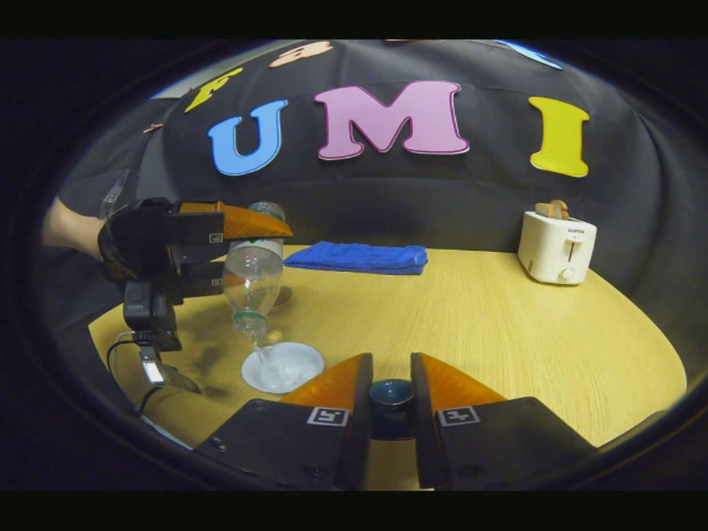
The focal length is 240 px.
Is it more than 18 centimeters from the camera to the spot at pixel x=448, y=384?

No.

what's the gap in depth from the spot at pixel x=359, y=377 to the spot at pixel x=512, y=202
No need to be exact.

By about 37 centimeters.

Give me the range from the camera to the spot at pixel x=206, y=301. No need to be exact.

Estimated at 48 centimeters.

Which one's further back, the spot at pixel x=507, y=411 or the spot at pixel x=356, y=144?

The spot at pixel x=356, y=144, I'd say.

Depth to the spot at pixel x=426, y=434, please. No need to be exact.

Close to 6 centimeters.

